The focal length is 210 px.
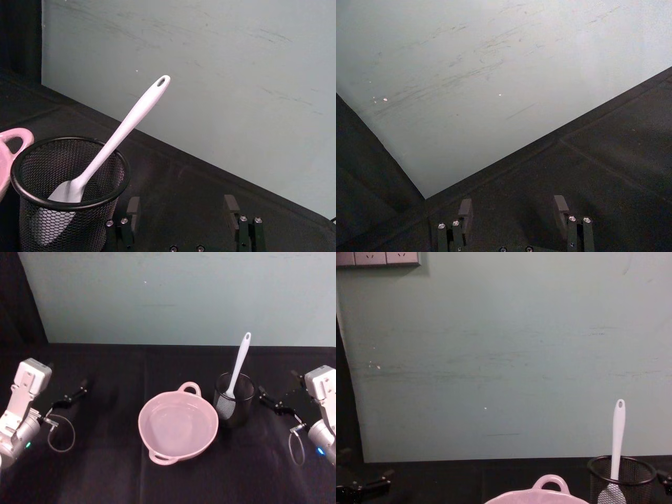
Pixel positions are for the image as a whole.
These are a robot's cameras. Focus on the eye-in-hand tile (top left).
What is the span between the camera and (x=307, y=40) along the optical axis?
1.804 feet

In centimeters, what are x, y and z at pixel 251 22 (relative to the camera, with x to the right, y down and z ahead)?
(23.4, -29.2, 57.4)

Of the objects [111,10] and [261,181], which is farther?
[261,181]

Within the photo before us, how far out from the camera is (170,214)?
0.296 metres

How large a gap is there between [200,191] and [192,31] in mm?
489

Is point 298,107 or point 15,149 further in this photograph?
point 298,107

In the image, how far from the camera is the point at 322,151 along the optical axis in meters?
0.639

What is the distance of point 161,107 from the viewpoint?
0.747 m

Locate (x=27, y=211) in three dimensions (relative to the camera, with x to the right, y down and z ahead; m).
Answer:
(-0.102, 0.061, 0.149)

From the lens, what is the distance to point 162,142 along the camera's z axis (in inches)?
16.92

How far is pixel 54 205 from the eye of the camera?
5.44 inches

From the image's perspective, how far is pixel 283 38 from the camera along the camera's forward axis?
565 mm

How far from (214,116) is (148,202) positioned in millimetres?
465

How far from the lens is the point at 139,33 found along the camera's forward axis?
67.9 cm

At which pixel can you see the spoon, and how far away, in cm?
(123,131), 19.6 cm

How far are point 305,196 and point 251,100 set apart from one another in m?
0.394

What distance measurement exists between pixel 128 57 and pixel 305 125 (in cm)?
61.2

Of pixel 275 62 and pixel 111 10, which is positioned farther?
pixel 111 10
